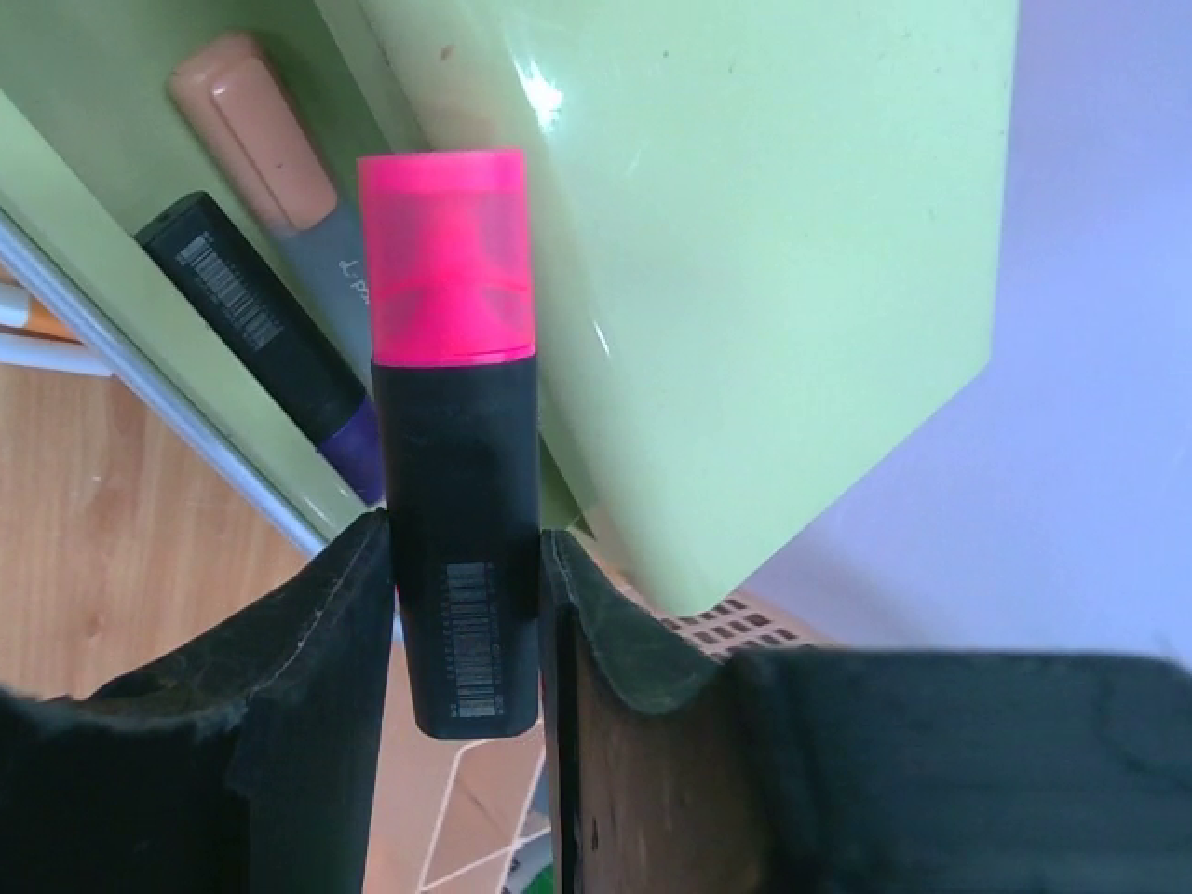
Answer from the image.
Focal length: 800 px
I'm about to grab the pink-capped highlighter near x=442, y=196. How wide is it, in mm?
Approx. 26 millimeters
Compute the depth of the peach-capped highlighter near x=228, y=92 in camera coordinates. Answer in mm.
Approx. 178 millimeters
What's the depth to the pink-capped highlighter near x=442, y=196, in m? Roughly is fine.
Approx. 0.12 meters
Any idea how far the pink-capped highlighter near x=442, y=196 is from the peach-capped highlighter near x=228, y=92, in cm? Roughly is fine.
Approx. 9 centimeters
